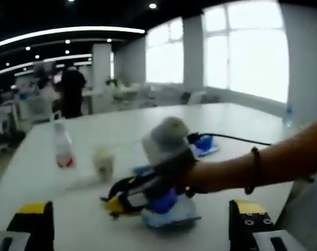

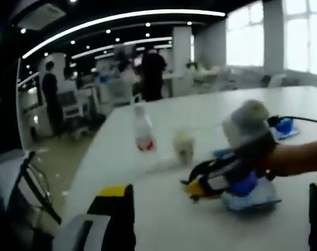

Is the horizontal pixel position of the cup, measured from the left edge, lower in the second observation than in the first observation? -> no
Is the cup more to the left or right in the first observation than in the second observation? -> left
